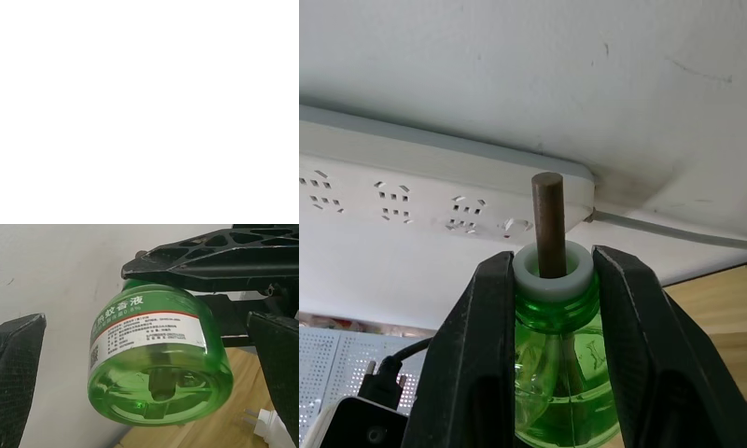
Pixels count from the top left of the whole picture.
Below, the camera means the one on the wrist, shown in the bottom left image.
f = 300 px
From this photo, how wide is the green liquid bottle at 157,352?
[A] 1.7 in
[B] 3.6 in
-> [A]
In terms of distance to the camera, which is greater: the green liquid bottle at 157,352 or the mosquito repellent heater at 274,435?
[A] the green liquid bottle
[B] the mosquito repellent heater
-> [B]
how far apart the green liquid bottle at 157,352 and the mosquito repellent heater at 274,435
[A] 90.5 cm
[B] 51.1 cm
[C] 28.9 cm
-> [C]
